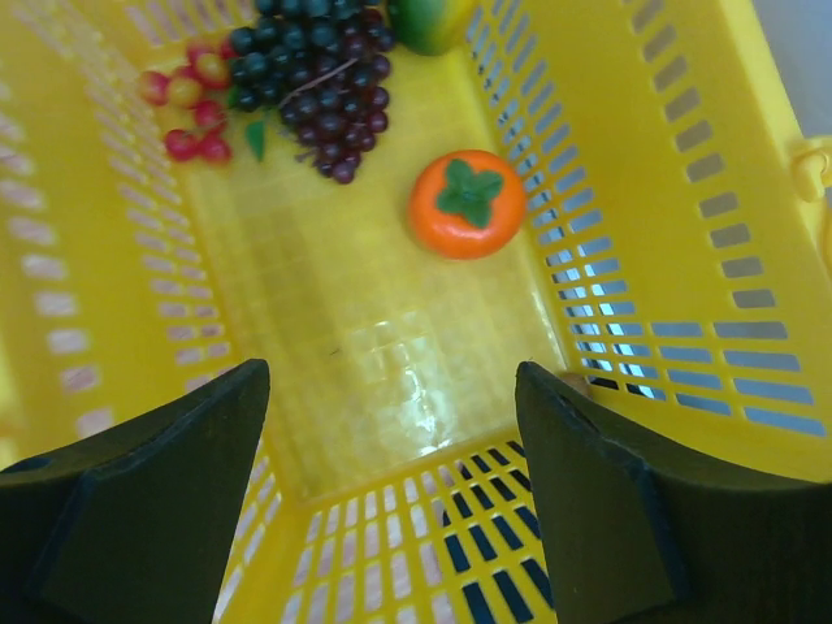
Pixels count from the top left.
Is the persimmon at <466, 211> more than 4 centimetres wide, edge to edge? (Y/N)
Y
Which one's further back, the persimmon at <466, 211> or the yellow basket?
My answer is the persimmon.
